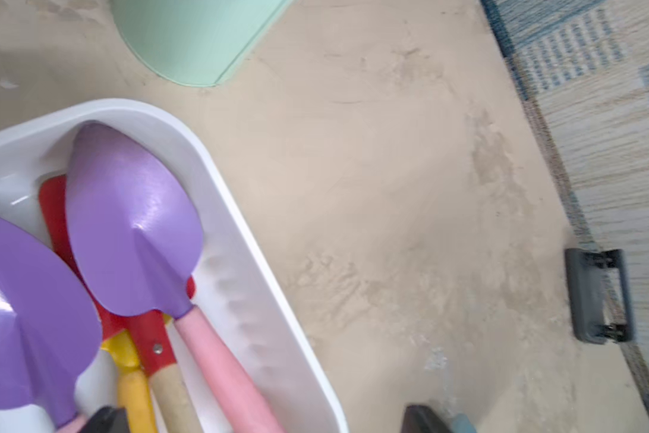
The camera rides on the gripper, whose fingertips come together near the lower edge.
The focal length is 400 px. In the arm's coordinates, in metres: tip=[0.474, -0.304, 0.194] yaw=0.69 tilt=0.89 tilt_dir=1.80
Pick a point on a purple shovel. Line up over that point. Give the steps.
Purple shovel: pixel (14, 319)
Where the gripper would land: (137, 370)
Offset right in the image: about -0.061 m
Offset up in the image: about 0.025 m
Image right, in the arm's axes = (cos(yaw), sin(yaw)) = (cos(0.69), sin(0.69)) = (0.771, 0.637)
Image up, in the arm's axes = (-sin(yaw), cos(yaw)) = (-0.637, 0.771)
Move = offset right * image right + offset up * image up = -0.061 * (0.771, 0.637) + 0.025 * (-0.637, 0.771) = (-0.063, -0.020) m
New position = tip + move = (0.474, -0.304) + (-0.063, -0.020) = (0.411, -0.324) m
Length of the move = sqrt((-0.063)^2 + (-0.020)^2) = 0.066 m
Lined up already (within 0.02 m)? 0.066 >= 0.02, so no
